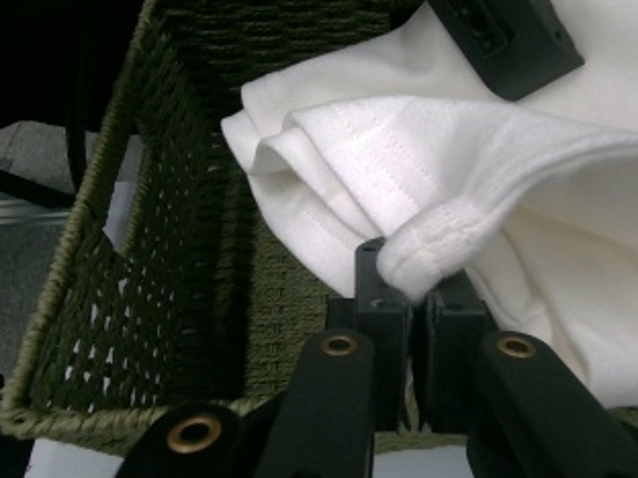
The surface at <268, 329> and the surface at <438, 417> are 0.213 m apart.
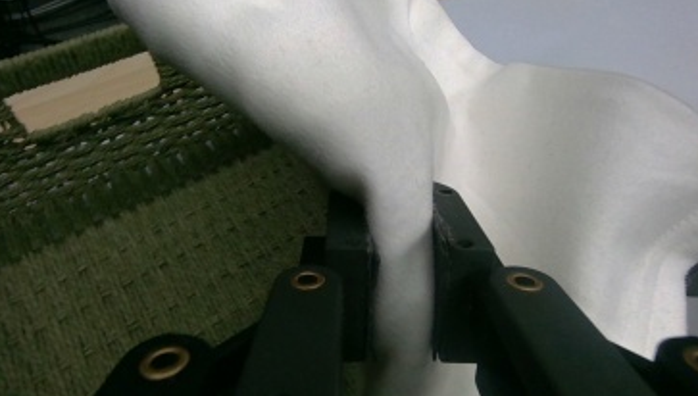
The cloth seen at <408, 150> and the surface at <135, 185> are 0.274 m apart.
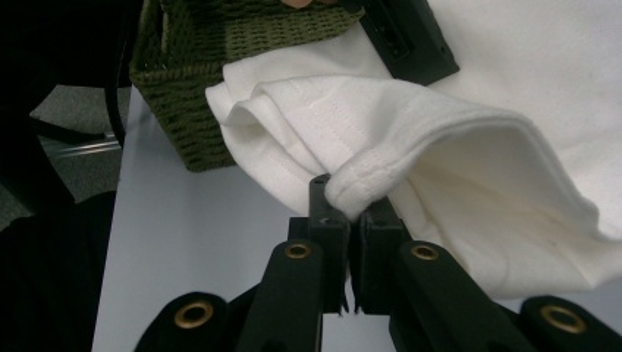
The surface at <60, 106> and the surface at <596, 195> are 1.691 m apart.
